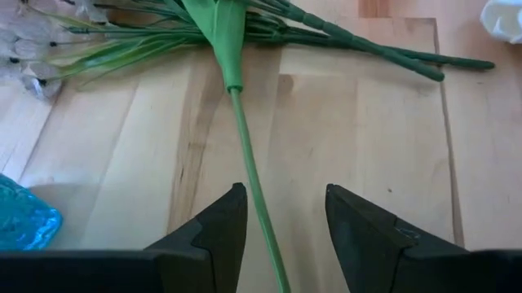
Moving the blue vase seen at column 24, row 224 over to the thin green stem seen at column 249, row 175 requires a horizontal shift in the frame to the right.
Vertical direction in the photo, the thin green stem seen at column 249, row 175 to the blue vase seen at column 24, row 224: down.
